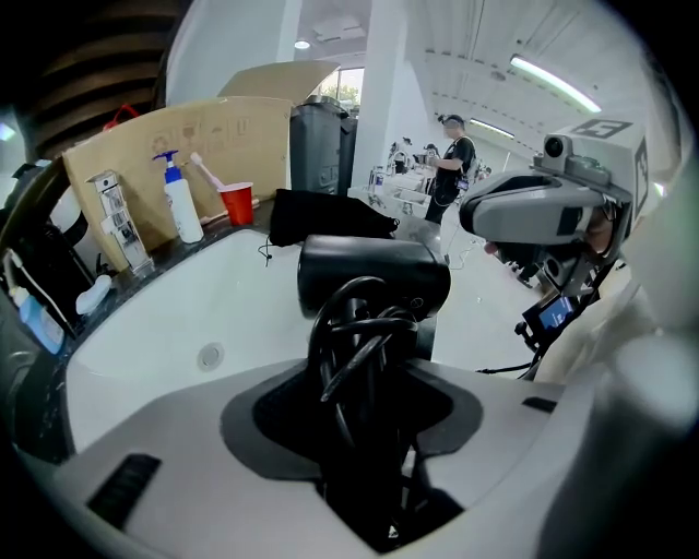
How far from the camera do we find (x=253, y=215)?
344mm

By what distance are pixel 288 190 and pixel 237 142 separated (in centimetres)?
22.0

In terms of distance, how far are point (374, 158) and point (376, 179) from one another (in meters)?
0.32

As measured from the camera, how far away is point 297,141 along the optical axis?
75.5 cm

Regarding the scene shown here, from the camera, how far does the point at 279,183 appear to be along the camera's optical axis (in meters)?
0.46

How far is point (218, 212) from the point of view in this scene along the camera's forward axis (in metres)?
0.33

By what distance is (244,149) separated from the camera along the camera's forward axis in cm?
29.3

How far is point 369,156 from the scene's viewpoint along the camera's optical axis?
1138 millimetres

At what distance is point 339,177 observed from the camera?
4.075 feet

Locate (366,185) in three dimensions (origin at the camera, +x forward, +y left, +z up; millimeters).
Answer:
(1024, -108, 636)

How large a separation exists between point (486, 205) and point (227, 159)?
1.542 ft

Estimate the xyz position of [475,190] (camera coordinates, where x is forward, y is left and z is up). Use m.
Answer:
(0.089, -0.086, 0.061)

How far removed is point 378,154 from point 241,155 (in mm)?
1157

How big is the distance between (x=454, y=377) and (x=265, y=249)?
308mm

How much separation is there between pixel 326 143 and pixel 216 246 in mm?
1025

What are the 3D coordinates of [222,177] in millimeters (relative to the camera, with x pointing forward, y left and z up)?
(290, 297, 236)

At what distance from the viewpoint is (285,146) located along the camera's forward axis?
15.52 inches

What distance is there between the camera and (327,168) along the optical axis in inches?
38.84
